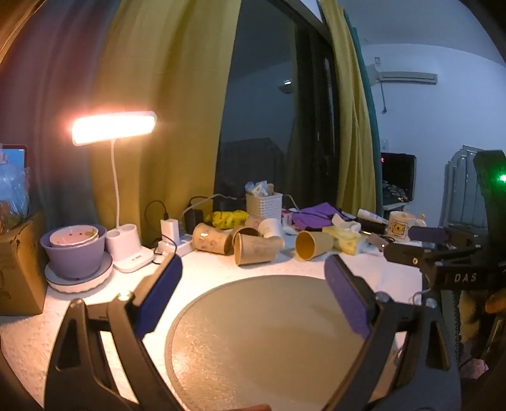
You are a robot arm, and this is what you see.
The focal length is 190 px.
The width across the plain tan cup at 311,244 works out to 6.0 cm.
